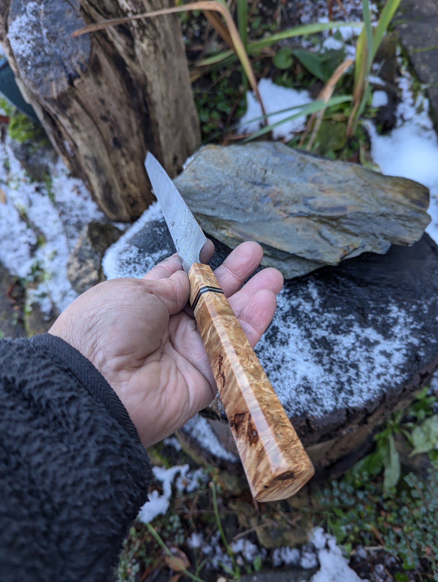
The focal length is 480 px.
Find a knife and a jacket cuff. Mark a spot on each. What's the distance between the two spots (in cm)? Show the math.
Knife: pixel (235, 361), depth ≈ 28.0 cm
Jacket cuff: pixel (88, 379), depth ≈ 28.8 cm
Offset across the image ≈ 8.8 cm
Depth offset = 28.8 − 28.0 = 0.8 cm
Distance = √(offset across the image² + depth offset²) = √(8.8² + 0.8²) = 8.8 cm
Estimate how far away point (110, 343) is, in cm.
30.6
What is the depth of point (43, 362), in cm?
28.7
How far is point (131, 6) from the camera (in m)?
0.403
